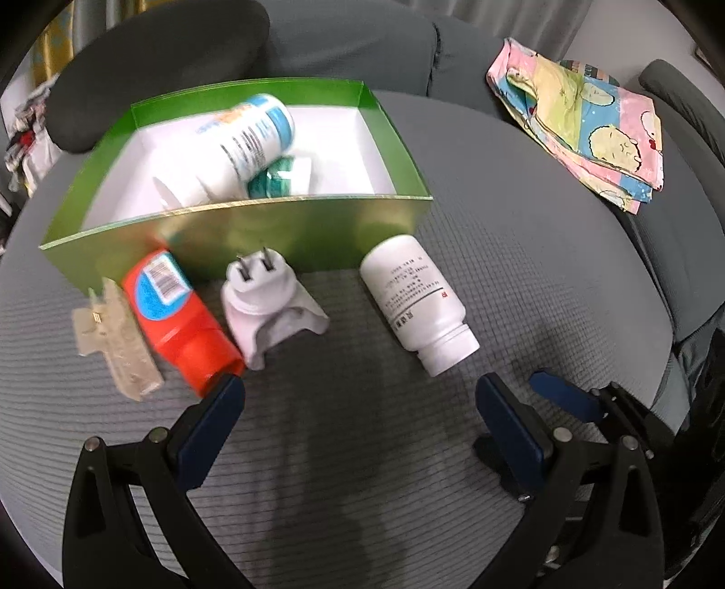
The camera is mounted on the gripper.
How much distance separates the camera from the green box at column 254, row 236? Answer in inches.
It's about 5.5 inches away.
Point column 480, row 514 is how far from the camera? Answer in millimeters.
The camera is 122 millimeters from point column 480, row 514.
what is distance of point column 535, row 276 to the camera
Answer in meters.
The camera is 0.238 meters from point column 535, row 276.
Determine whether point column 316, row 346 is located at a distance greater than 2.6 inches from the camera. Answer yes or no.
Yes
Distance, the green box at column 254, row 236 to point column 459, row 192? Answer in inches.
It's about 8.9 inches.
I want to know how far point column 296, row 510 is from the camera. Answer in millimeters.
Close to 110 millimeters.
